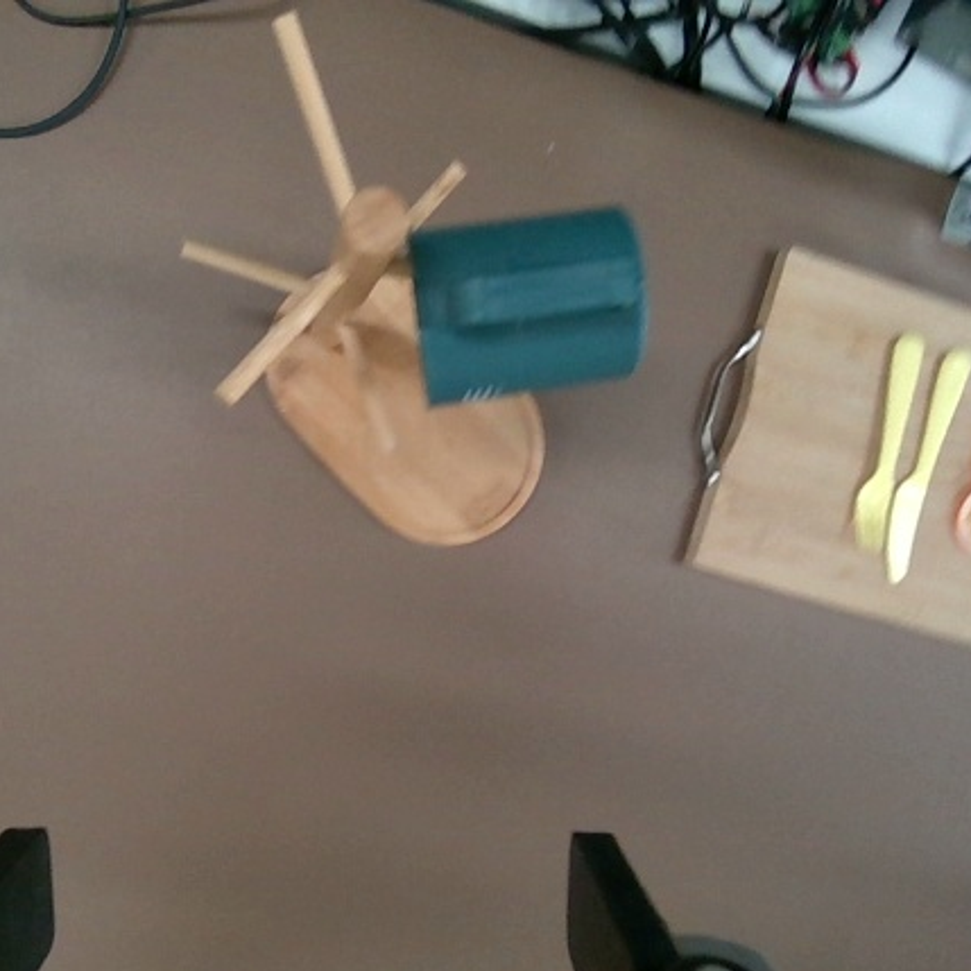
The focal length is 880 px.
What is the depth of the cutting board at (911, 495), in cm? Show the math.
True size ≈ 23.9 cm
Endpoints: (875, 616), (967, 309)
Size in the image = √((967 − 875)² + (616 − 309)²) = 320 px
Depth = focal length × true size ÷ size in the image = 880 × 23.9 ÷ 320 = 65.7 cm
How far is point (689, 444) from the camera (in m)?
0.650
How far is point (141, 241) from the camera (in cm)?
59.1
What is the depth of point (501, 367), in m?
0.366
